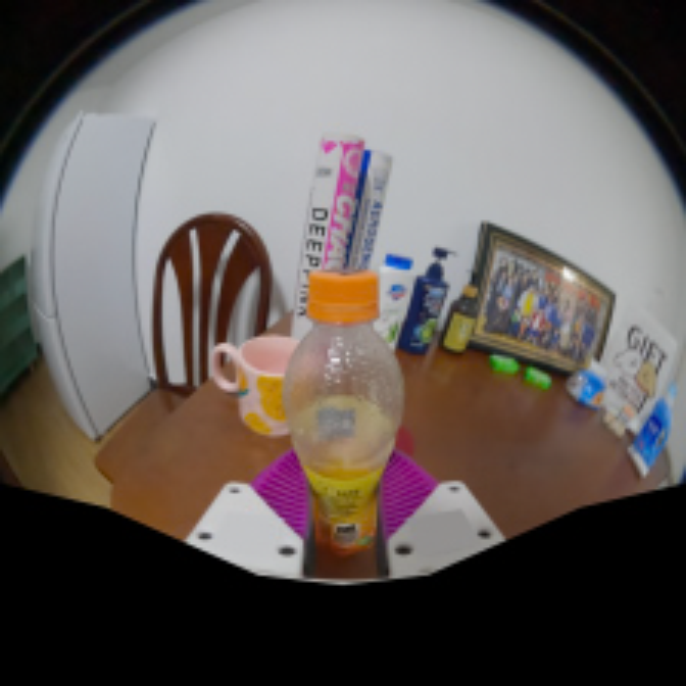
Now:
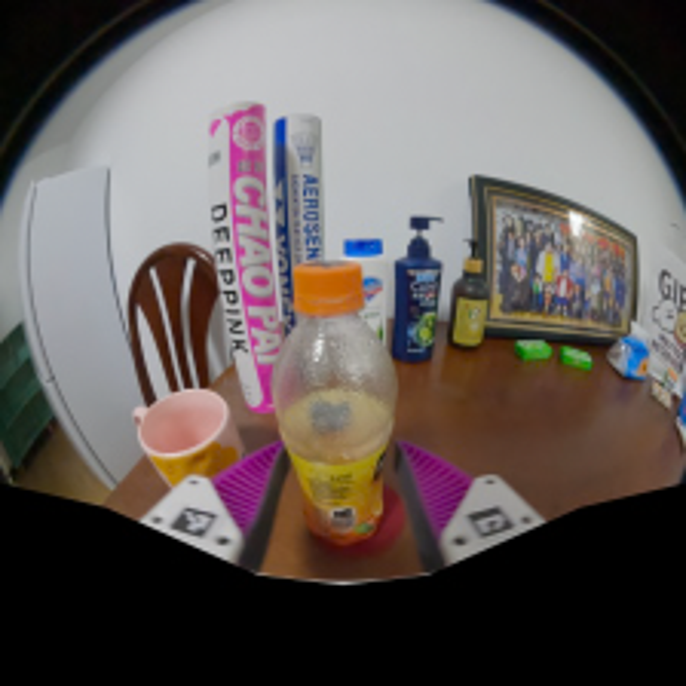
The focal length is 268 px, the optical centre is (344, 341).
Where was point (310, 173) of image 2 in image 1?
[379, 200]
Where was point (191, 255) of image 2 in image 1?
[236, 228]
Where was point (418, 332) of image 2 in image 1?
[421, 331]
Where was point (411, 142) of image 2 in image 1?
[444, 182]
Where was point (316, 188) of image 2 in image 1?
[379, 212]
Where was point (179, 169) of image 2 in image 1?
[234, 146]
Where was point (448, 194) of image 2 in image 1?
[462, 231]
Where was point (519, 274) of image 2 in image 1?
[503, 304]
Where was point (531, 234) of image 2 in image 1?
[519, 275]
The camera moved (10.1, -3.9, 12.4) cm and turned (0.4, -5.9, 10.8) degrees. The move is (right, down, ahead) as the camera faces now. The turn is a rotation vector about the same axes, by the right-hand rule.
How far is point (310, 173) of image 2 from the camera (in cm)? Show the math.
In image 1: (379, 200)
Lens distortion: too large to triangulate
Depth ≈ 29.8 cm
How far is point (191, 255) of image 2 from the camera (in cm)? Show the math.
In image 1: (236, 228)
Lens distortion: too large to triangulate
Depth ≈ 55.7 cm
